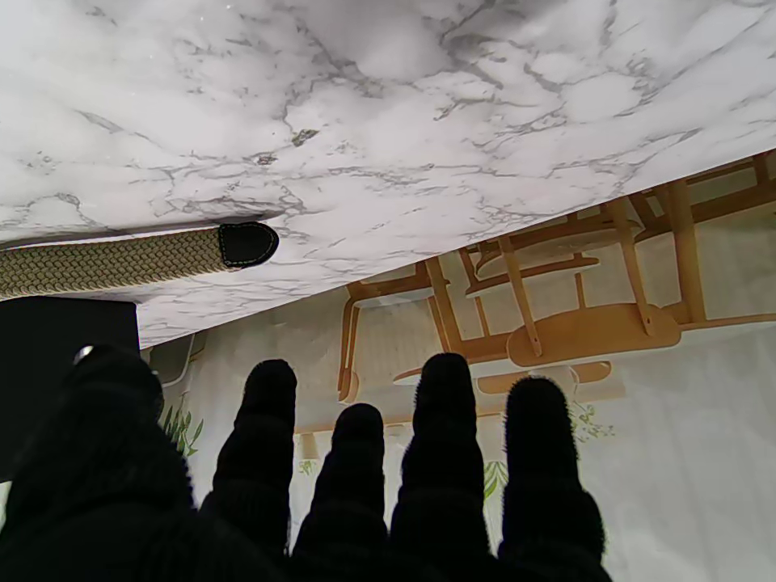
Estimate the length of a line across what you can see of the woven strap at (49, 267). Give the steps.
Physical span: about 2.8 cm
Opposite edges: (47, 246), (53, 292)
Apparent span = sqrt((53 - 47)^2 + (292 - 246)^2) = 46 px
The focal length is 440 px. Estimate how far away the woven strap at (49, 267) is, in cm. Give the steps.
Distance from the camera = focal length * physical span / apparent span = 440 * 2.8 / 46 = 26.8 cm
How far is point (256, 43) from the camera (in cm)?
14.0
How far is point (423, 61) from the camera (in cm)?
16.1
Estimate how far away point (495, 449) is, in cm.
53.9
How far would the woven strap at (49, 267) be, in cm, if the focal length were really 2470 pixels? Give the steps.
Distance from the camera = focal length * physical span / apparent span = 2470 * 2.8 / 46 = 150.3 cm
